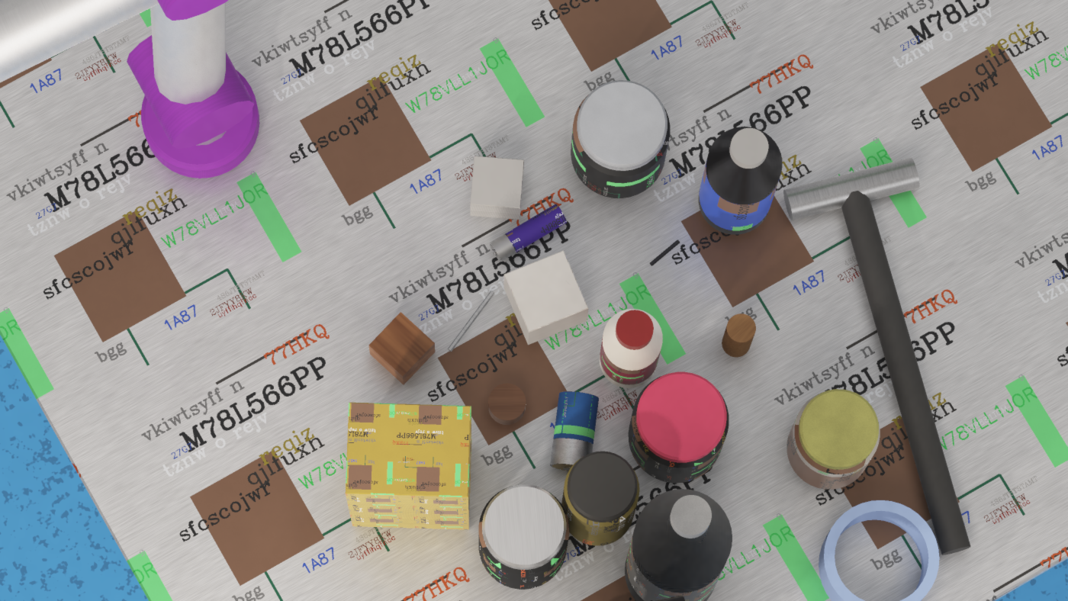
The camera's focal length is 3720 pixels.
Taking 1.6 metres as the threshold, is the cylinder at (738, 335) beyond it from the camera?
yes

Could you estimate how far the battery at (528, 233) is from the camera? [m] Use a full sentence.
The camera sees the battery at (528, 233) at a depth of 3.09 metres.

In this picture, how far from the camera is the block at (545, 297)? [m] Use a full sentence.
The block at (545, 297) is at a depth of 3.04 metres.

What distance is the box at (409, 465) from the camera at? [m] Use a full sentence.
Judging by eye, the box at (409, 465) is 2.89 metres from the camera.

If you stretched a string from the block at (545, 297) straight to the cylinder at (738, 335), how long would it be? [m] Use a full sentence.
As the crow flies, the block at (545, 297) to the cylinder at (738, 335) is 0.16 metres.

